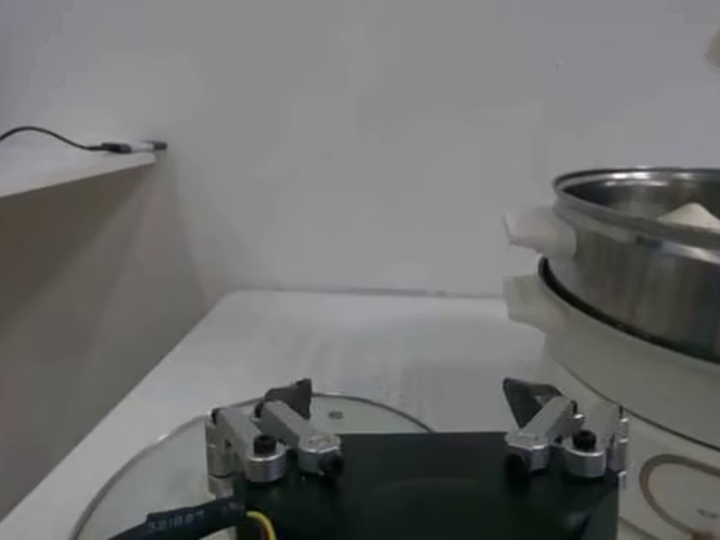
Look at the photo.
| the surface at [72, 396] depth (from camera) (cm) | 88.0 |
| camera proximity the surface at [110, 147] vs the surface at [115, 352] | surface at [110, 147] |
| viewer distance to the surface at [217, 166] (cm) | 70.7 |
